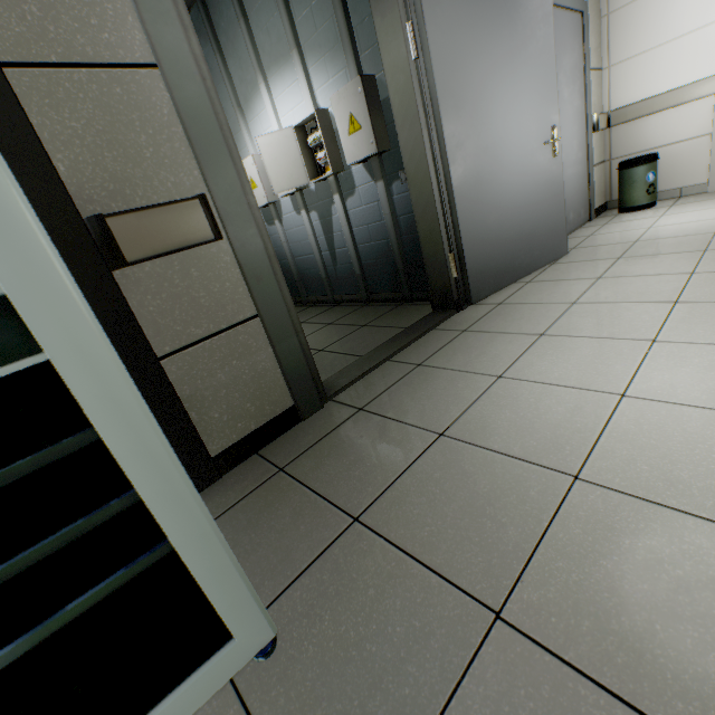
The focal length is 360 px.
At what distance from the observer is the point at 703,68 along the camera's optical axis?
3713mm

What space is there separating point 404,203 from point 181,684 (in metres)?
3.08

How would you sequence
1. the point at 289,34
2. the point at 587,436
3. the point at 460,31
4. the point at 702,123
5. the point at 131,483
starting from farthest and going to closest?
1. the point at 702,123
2. the point at 289,34
3. the point at 460,31
4. the point at 587,436
5. the point at 131,483

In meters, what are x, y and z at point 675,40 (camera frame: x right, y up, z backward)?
(3.34, 3.33, -3.76)

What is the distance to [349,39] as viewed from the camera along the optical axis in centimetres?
263

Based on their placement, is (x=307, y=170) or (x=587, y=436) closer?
(x=587, y=436)

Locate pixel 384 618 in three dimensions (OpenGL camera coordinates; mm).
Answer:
(68, -646, -886)

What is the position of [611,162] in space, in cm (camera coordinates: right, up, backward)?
(324, 249, -456)

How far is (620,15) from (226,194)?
5237 mm

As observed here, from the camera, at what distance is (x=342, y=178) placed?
11.0ft

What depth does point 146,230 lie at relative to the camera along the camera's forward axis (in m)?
1.32

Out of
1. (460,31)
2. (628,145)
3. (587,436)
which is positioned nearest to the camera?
(587,436)

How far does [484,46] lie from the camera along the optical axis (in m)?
2.35

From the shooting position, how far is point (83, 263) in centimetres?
123

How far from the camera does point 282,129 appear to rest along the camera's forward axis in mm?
3297

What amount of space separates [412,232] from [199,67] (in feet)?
6.50

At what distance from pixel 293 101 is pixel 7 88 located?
9.25 ft

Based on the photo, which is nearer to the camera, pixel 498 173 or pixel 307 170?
pixel 498 173

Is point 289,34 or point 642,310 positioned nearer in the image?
point 642,310

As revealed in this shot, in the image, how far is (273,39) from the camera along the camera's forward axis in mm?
3195

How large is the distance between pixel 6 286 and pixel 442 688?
107cm

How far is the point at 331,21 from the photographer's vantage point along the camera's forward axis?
107 inches

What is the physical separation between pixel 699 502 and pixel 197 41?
227 cm
